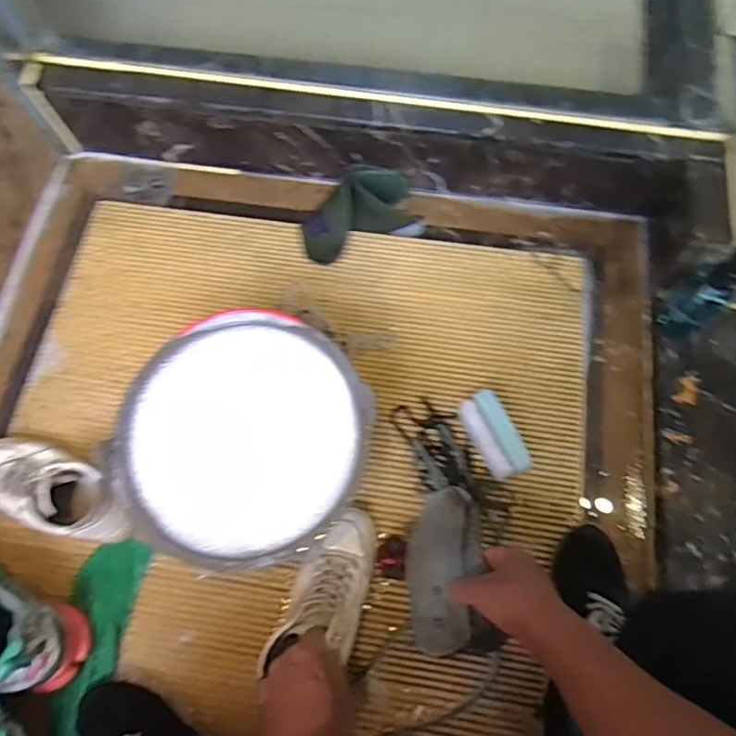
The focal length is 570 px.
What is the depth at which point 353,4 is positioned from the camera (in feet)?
3.986

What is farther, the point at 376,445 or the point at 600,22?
the point at 600,22

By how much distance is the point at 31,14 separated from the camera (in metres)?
0.901

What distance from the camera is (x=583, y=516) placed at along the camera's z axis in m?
0.769

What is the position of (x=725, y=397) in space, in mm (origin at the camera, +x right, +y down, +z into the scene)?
(509, 42, 812)

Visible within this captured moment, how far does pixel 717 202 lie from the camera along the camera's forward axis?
2.538 feet

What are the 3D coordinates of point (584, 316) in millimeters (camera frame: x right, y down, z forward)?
(330, -80, 869)

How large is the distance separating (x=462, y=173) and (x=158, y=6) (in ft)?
2.580

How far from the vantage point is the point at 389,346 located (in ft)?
2.816

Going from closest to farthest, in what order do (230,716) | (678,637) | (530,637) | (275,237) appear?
(530,637) < (678,637) < (230,716) < (275,237)

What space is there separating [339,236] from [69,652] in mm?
660

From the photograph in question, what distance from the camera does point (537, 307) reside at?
2.887 ft

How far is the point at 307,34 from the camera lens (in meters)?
1.250

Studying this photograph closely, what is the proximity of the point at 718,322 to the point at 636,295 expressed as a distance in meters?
0.124

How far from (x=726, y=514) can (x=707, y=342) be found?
246mm

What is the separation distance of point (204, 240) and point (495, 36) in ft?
2.449

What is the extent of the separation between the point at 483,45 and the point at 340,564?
1054 mm

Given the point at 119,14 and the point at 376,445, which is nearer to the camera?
the point at 376,445

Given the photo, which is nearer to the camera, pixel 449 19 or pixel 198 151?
pixel 198 151

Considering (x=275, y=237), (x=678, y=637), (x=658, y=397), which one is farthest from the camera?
(x=275, y=237)

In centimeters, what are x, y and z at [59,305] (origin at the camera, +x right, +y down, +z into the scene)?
(-49.1, -10.0, 92.2)

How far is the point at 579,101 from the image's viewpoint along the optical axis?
83.3 cm

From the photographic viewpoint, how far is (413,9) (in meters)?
1.206
